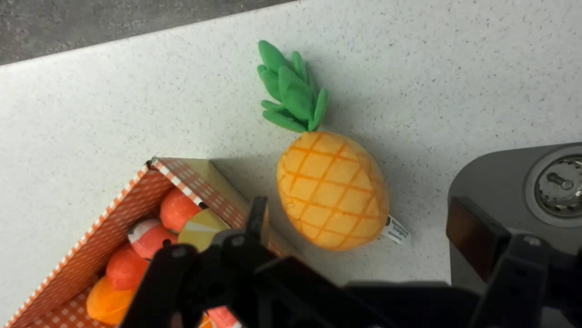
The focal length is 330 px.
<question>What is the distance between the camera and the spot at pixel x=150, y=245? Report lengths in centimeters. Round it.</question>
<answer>30 cm</answer>
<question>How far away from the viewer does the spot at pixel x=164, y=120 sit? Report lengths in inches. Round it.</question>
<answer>13 in</answer>
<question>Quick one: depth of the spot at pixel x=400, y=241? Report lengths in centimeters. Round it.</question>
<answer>29 cm</answer>
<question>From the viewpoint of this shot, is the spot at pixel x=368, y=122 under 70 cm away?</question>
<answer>yes</answer>
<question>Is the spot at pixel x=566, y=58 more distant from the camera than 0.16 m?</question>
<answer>yes</answer>
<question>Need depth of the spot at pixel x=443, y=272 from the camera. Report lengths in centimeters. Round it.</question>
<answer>32 cm</answer>
